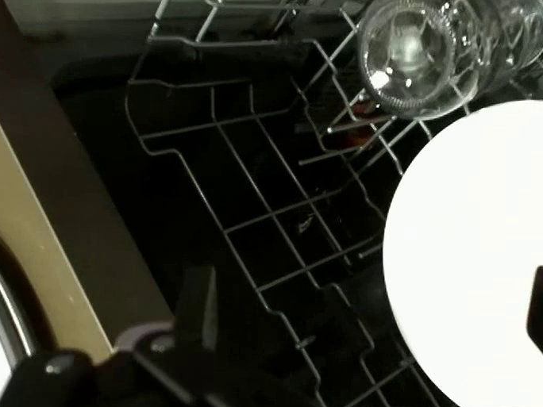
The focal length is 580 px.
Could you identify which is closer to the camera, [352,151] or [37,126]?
[37,126]

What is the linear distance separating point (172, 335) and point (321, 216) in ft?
1.454

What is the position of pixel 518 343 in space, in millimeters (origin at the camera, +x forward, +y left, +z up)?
(357, -153, -87)

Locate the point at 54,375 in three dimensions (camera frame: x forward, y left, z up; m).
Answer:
(0.101, 0.038, -0.031)

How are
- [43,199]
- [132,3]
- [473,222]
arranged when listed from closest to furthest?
[43,199], [473,222], [132,3]

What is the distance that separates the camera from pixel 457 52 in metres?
0.315

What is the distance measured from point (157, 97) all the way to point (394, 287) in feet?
0.836

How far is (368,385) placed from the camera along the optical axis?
476 mm

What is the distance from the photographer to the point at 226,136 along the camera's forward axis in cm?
54.8

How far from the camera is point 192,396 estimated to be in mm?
94

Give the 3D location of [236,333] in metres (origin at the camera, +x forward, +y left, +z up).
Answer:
(0.431, 0.026, -0.098)

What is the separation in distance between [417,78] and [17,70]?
0.236m

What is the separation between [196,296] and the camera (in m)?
0.138

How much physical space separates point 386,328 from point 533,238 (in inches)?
6.81

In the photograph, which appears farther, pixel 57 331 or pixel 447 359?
pixel 447 359

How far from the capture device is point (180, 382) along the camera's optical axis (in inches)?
4.01

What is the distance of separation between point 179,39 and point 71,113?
0.102m

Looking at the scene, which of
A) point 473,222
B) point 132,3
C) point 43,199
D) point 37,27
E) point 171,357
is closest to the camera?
point 171,357

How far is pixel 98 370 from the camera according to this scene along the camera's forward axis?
4.44 inches

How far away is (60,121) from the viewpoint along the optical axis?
0.351 m

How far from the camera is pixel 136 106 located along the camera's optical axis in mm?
496

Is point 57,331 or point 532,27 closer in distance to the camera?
point 57,331

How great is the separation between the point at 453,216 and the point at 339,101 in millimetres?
210
